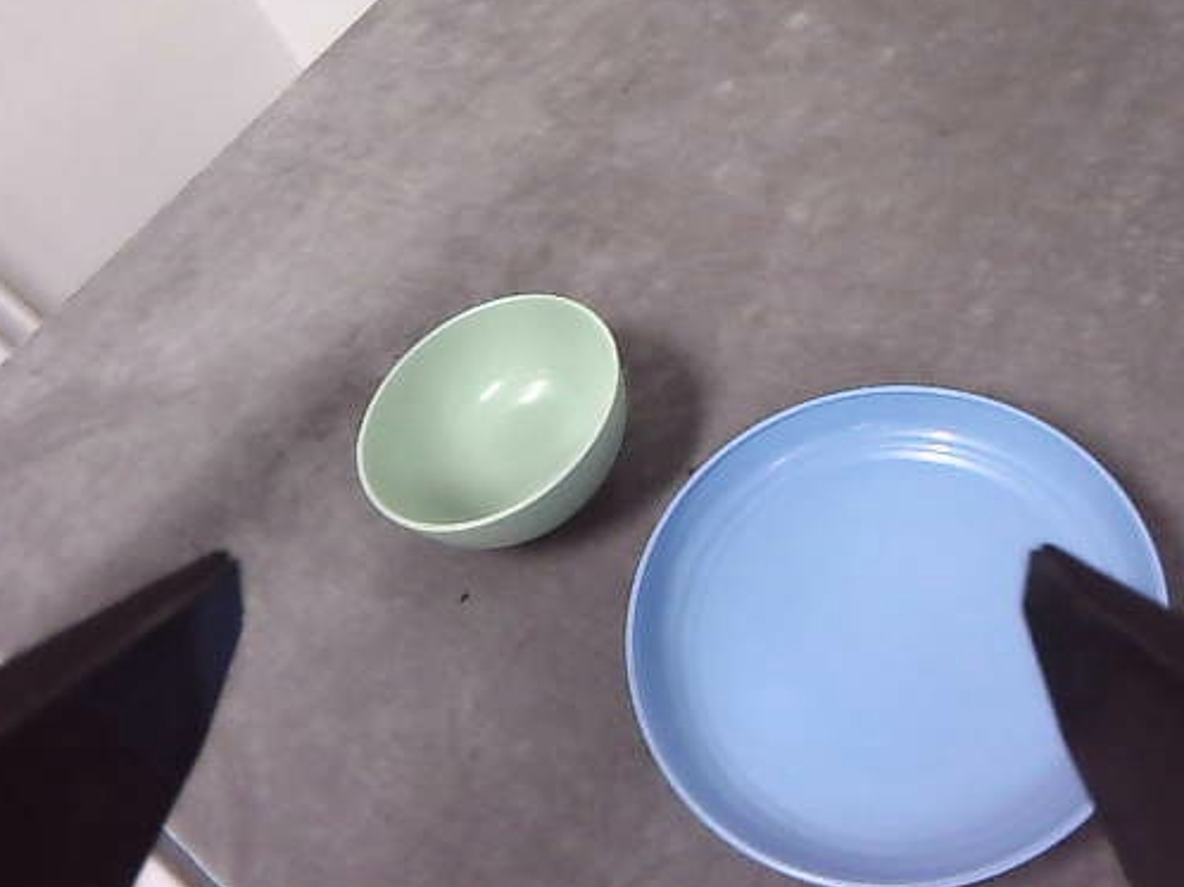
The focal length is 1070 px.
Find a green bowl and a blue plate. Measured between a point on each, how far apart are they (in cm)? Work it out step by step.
Green bowl: at (495, 424), depth ≈ 55.3 cm
Blue plate: at (842, 707), depth ≈ 40.3 cm
Offset in the image plane ≈ 17.6 cm
Depth offset = 55.3 − 40.3 = 15.0 cm
Total distance = √(offset in the image plane² + depth offset²) = √(17.6² + 15.0²) = 23.1 cm
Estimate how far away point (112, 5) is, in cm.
127.8
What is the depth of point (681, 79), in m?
0.705
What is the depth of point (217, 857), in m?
0.460
